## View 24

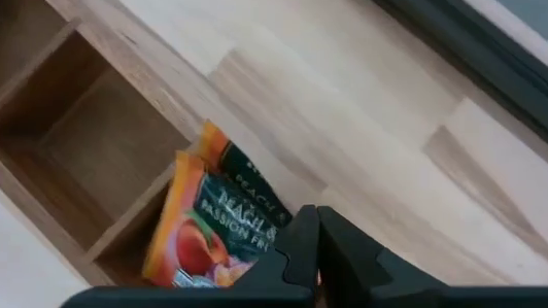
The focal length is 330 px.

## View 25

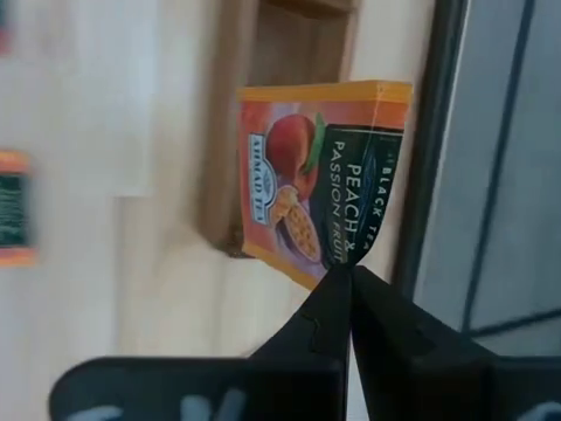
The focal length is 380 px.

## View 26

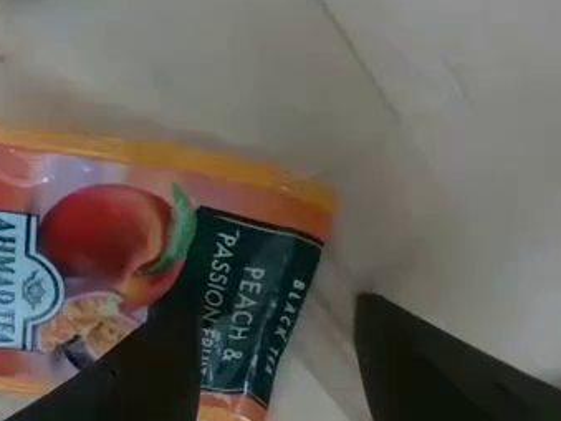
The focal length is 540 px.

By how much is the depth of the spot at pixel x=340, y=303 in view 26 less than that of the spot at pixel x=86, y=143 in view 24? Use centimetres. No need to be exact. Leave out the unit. 8
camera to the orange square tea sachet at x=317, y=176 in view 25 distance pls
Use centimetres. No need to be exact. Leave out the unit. 11
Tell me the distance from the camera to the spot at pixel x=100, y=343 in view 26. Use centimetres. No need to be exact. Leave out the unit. 11
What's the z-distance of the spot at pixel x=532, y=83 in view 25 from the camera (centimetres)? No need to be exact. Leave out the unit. 174
